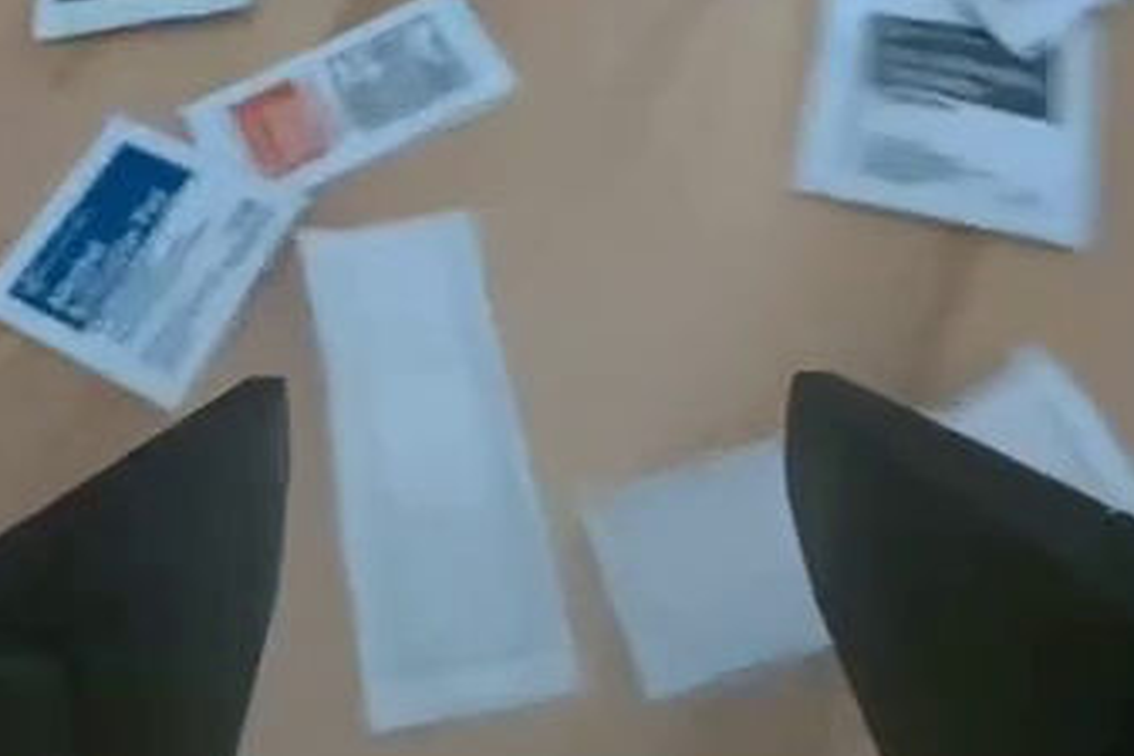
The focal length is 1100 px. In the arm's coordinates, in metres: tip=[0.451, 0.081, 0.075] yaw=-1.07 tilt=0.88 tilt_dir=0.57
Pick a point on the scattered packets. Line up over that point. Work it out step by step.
Scattered packets: at (437, 464)
Going straight down, the gripper lands at: (549, 588)
Gap right in the picture ≈ -0.019 m
Gap up in the picture ≈ 0.022 m
Picture right, in the arm's axes = (cos(yaw), sin(yaw)) = (cos(-1.07), sin(-1.07)) = (0.480, -0.877)
Picture up, in the arm's axes = (-sin(yaw), cos(yaw)) = (0.877, 0.480)
Move = gap right · picture right + gap up · picture up = -0.019 · (0.480, -0.877) + 0.022 · (0.877, 0.480) = (0.010, 0.027) m
Target = tip + move = (0.451, 0.081) + (0.010, 0.027) = (0.461, 0.108) m
Distance to move = √(0.010² + 0.027²) = 0.029 m
Lined up already (within 0.02 m)? 0.029 ≥ 0.02, so no
